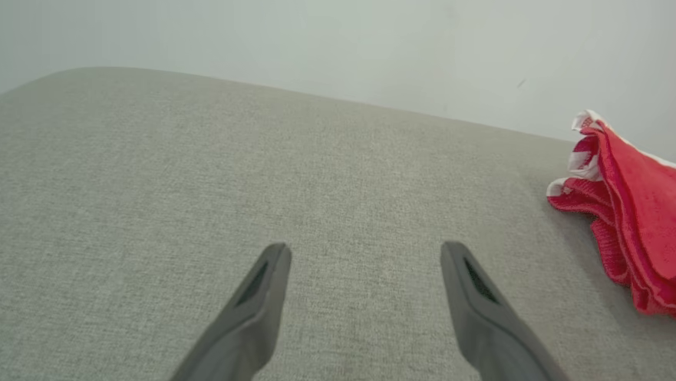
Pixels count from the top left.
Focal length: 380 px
Q1. Seen from the camera, which is farther off, the surface at 545,378 or the surface at 380,340? Reply in plain English.
A1. Probably the surface at 380,340.

Q2. In the actual world, the surface at 545,378 is how far from the surface at 236,100, in cm? Reply in plain English.
A2. Somewhere around 35.5 cm.

Q3. Report the depth value at the surface at 336,72. In cm, please. Reply in plain English.
A3. Estimated at 65.8 cm.

Q4. Is the surface at 503,192 in excess of 45 cm from the lens?
A4. No.

Q5. Out of the surface at 236,100 and the surface at 652,147, which is closer in? Reply in plain English.
A5. The surface at 236,100 is closest.

Q6. Please estimate how far the surface at 503,192 lies from the surface at 336,72. In cm, please. Reply in plain English.
A6. Estimated: 45.1 cm.

Q7. Please compute the straight-line distance between the surface at 652,147 and the surface at 380,340. In cm, please. Reply in plain English.
A7. Estimated: 81.9 cm.

Q8. Camera distance of the surface at 241,124, in cm? Reply in plain English.
A8. Estimated at 32.1 cm.

